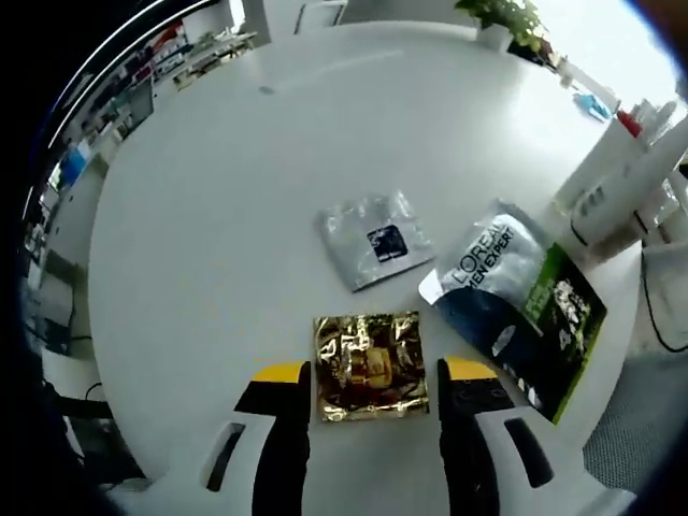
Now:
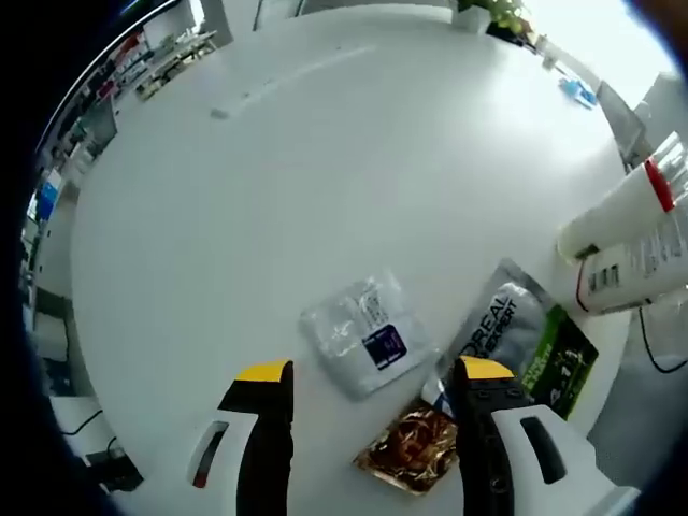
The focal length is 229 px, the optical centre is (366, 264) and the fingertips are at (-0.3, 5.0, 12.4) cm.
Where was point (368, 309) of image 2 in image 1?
[376, 212]
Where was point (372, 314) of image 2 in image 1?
[379, 216]
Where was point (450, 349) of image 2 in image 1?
[449, 256]
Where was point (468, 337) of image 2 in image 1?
[466, 249]
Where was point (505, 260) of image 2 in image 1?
[502, 199]
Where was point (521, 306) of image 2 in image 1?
[519, 236]
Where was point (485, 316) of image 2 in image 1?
[483, 236]
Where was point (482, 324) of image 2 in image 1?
[480, 241]
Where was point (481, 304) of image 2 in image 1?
[478, 226]
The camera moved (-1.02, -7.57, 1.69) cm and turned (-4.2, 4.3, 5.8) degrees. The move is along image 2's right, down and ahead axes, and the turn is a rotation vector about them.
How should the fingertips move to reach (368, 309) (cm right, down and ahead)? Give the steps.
Match in image 1: (376, 212)
Lens distortion: small
Without the rotation = (376, 212) rotated by (4.2, -4.3, -5.8) degrees = (353, 194)
Parallax in y = 194 - 309 = -115 px
Pixels from centre = 194 - 264 = -70 px
Depth = (focal length * move down - pixels from centre * move ahead) / parallax = (229 * (-7.57) - (-70) * 1.69) / (-115) = (-1733.53 - (-118.3)) / (-115) = -1615.23 / (-115) = 14.0 cm
Right of the camera = (x - centre x) * depth / focal length = (368 - 366) * 14.0 / 229 = 0.1 cm
Down from the camera = (y - centre y) * depth / focal length = (309 - 264) * 14.0 / 229 = 2.8 cm
From the fingertips = (right, down, depth) - fingertips = (0.1, 2.8, 14.0) - (-0.3, 5.0, 12.4) = (0.4, -2.2, 1.6) cm
Would closing now pinch that exact spot? no
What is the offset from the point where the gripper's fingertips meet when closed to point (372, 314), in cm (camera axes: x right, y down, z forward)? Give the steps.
Match in image 1: (379, 216)
Lens distortion: small
Without the rotation = (379, 216) rotated by (4.2, -4.3, -5.8) degrees = (356, 198)
Parallax in y = 198 - 314 = -116 px
Pixels from centre = 198 - 264 = -66 px
Depth = (focal length * move down - pixels from centre * move ahead) / parallax = (229 * (-7.57) - (-66) * 1.69) / (-116) = (-1733.53 - (-111.54)) / (-116) = -1621.99 / (-116) = 14.0 cm
Right of the camera = (x - centre x) * depth / focal length = (372 - 366) * 14.0 / 229 = 0.4 cm
Down from the camera = (y - centre y) * depth / focal length = (314 - 264) * 14.0 / 229 = 3.1 cm
From the fingertips = (right, down, depth) - fingertips = (0.4, 3.1, 14.0) - (-0.3, 5.0, 12.4) = (0.7, -1.9, 1.6) cm
Would closing now pinch that exact spot? no
